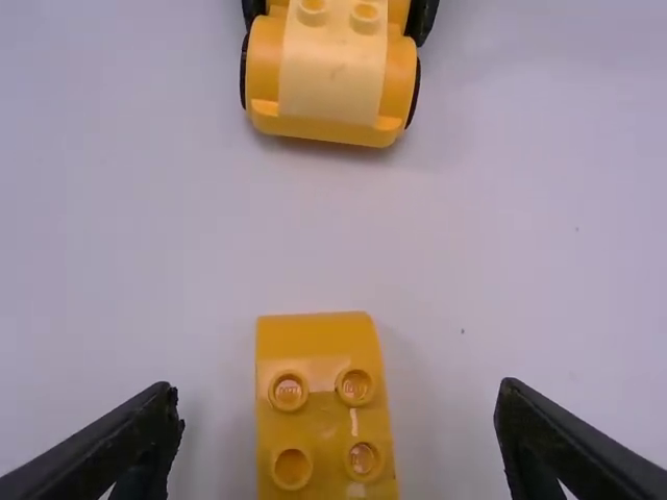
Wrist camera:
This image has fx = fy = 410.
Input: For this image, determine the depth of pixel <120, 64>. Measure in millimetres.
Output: 162mm
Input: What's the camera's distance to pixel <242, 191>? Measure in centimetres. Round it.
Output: 14cm
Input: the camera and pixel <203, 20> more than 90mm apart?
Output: Yes
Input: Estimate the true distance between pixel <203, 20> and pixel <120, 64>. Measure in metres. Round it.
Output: 0.04m
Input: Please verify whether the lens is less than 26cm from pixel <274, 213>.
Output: Yes
